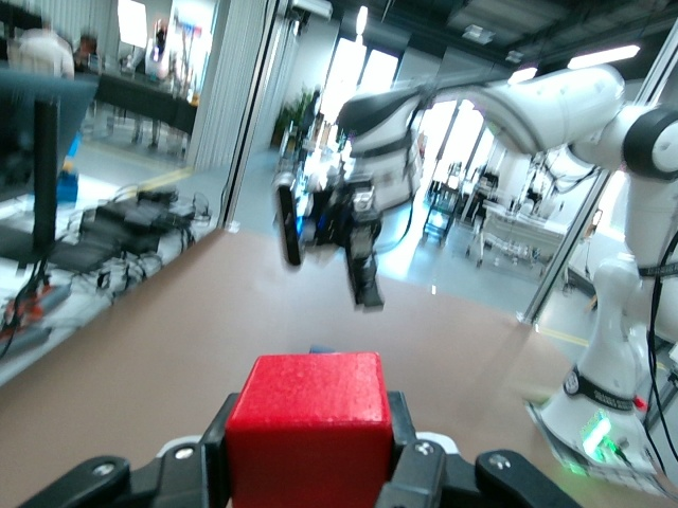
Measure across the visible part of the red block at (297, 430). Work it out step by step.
True span ≈ 4.9 cm
Edges: (226, 430), (391, 430)
Span in the image = 391 − 226 = 165 px
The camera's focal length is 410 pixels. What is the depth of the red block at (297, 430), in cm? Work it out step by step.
Depth = focal length × true span / span in the image = 410 × 4.9 / 165 = 12.2 cm
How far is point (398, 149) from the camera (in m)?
0.540
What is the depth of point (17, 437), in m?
0.504
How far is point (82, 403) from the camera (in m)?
0.578
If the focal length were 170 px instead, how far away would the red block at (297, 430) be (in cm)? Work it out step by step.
Depth = focal length × true span / span in the image = 170 × 4.9 / 165 = 5.0 cm
